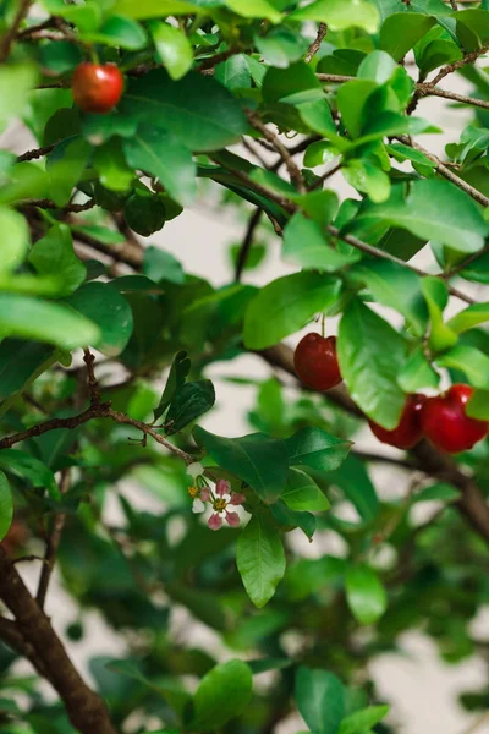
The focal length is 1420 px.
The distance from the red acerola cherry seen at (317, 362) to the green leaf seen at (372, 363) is 7.6 centimeters.
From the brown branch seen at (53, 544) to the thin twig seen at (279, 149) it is 25.5 centimeters.
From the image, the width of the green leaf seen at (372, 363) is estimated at 2.1 centimeters.
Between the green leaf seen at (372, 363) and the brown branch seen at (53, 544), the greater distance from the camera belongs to the brown branch.
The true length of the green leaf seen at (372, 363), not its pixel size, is 4.2 centimeters.
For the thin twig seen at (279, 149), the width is 0.3 centimeters.
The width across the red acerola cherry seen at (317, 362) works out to 2.1 centimeters.
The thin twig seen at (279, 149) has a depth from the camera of 46.2 centimeters.
